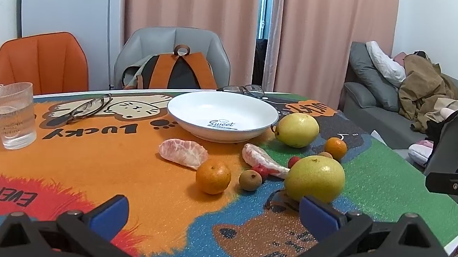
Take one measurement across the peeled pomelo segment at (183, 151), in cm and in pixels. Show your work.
Real size ~ 3.6 cm
Opposite edges: (179, 164), (187, 140)
Apparent size = sqrt((187 - 179)**2 + (164 - 140)**2) = 25 px
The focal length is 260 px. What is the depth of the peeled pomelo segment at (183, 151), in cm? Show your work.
Distance = focal length * real size / apparent size = 260 * 3.6 / 25 = 37.4 cm
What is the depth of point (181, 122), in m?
0.413
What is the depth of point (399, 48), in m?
2.152
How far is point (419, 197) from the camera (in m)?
0.313
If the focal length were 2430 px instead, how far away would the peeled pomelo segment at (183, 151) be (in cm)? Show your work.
Distance = focal length * real size / apparent size = 2430 * 3.6 / 25 = 349.9 cm
